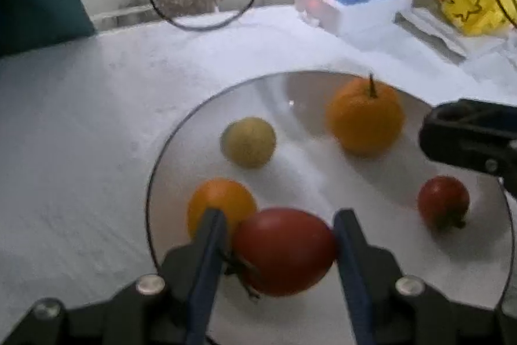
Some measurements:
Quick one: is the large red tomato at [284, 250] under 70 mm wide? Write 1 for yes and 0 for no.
1
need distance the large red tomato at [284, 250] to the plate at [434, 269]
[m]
Roughly 0.092 m.
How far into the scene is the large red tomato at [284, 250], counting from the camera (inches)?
Roughly 4.0 in.
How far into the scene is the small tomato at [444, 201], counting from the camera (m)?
Roughly 0.152 m.
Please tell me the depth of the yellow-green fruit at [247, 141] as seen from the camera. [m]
Roughly 0.176 m.
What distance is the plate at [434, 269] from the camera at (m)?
Roughly 0.149 m.
